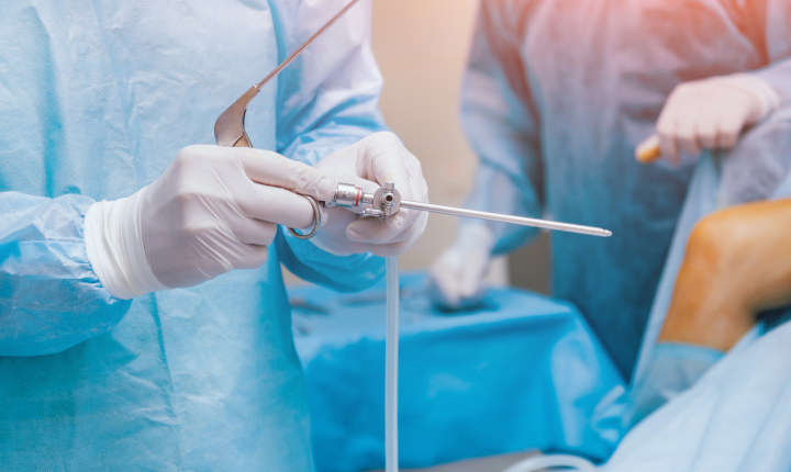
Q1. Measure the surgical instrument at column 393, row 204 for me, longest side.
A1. 217 millimeters

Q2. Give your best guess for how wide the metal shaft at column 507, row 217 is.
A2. 5 millimeters

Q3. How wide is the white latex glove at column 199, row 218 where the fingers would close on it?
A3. 94 millimeters

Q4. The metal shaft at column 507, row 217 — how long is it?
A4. 161 millimeters

